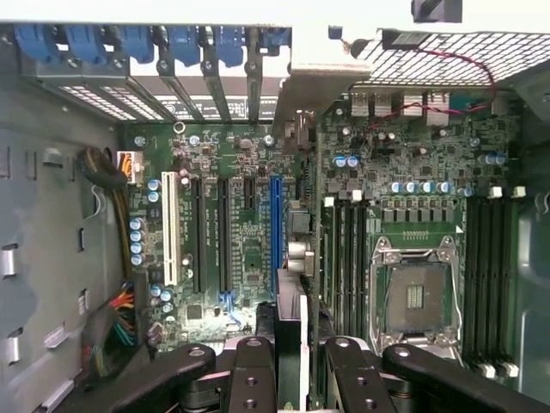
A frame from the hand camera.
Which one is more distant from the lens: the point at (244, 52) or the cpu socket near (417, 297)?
the cpu socket near (417, 297)

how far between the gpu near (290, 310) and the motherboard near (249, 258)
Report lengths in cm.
14.9cm

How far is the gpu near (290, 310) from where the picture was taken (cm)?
12.4cm

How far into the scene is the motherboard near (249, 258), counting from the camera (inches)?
10.7in

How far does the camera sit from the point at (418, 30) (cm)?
12.1cm

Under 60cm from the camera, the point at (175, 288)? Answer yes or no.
yes

